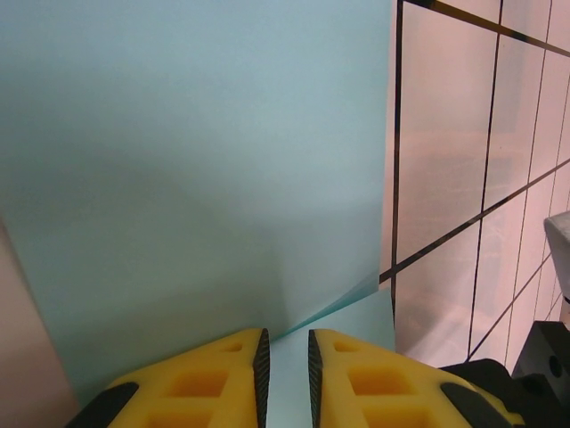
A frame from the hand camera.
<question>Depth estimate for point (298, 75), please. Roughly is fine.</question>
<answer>9 cm</answer>
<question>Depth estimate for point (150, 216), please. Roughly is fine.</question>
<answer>7 cm</answer>
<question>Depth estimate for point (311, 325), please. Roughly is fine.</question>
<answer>11 cm</answer>
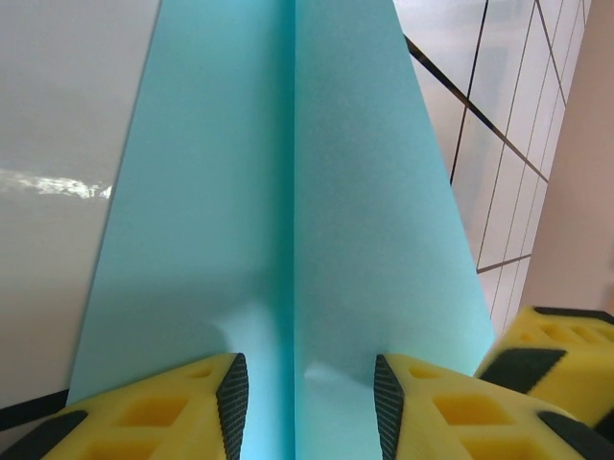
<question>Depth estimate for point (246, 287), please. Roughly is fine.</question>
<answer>10 cm</answer>
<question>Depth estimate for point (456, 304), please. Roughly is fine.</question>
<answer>11 cm</answer>
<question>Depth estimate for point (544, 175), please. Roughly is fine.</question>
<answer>46 cm</answer>
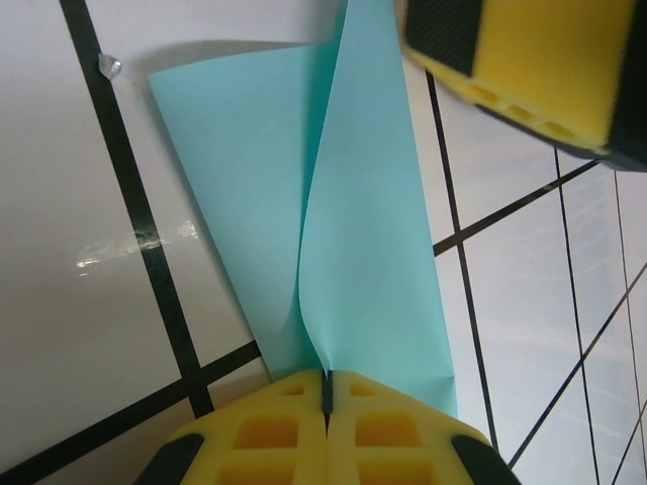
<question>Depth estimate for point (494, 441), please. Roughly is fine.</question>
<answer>16 cm</answer>
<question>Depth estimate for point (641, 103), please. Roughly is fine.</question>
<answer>10 cm</answer>
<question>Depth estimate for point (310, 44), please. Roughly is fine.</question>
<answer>10 cm</answer>
